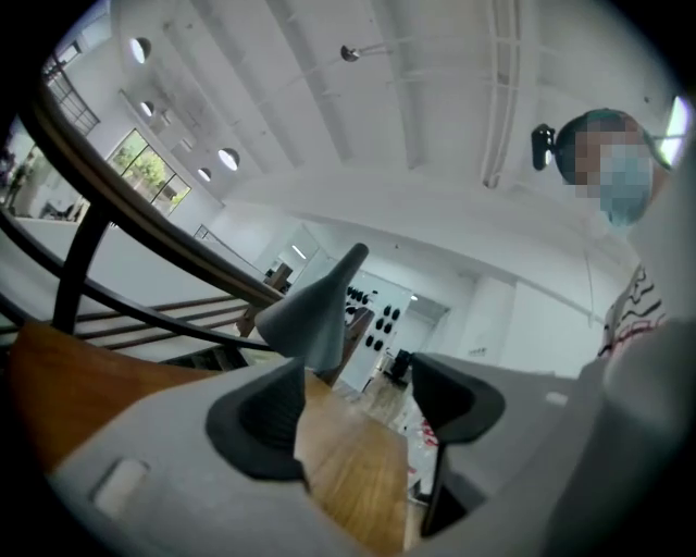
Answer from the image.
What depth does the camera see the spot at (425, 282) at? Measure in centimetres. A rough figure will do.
400 centimetres or so.
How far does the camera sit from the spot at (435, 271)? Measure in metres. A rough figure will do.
Approximately 4.04 metres.
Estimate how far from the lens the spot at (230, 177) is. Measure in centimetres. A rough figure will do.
I'd estimate 461 centimetres.
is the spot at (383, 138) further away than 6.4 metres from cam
No
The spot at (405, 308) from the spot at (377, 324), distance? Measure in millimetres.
Around 806 millimetres.
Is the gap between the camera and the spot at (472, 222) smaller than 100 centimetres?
No
